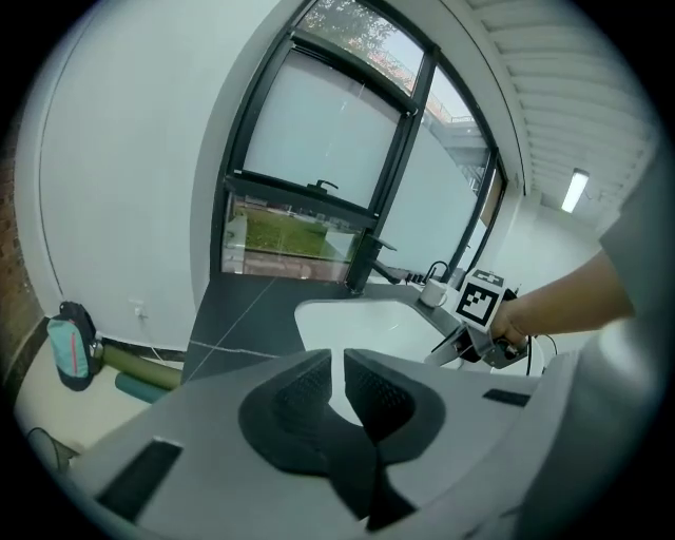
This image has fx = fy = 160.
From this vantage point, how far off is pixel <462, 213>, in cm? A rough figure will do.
215 cm
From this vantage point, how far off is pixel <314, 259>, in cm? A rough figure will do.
132 cm
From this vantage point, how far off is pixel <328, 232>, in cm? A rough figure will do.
125 cm
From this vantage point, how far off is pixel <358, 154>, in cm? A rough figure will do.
104 cm
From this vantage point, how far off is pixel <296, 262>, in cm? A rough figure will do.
126 cm
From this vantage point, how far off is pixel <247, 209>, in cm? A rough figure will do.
91 cm
